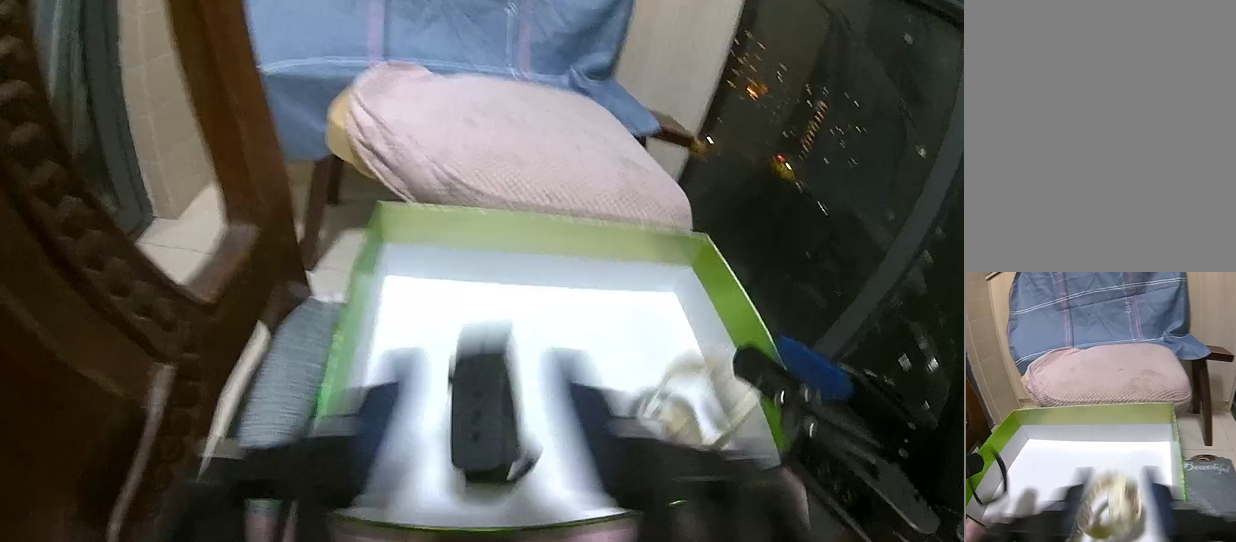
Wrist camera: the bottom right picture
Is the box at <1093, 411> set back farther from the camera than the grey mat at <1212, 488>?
yes
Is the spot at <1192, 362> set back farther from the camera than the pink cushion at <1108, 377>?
yes
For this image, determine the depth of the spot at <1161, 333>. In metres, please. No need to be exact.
Depth: 0.77 m.
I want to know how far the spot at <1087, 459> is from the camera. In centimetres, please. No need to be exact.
The camera is 26 cm from the spot at <1087, 459>.
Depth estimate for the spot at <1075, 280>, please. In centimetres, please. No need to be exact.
Roughly 73 cm from the viewpoint.
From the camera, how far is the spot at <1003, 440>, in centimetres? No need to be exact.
Somewhere near 27 cm.
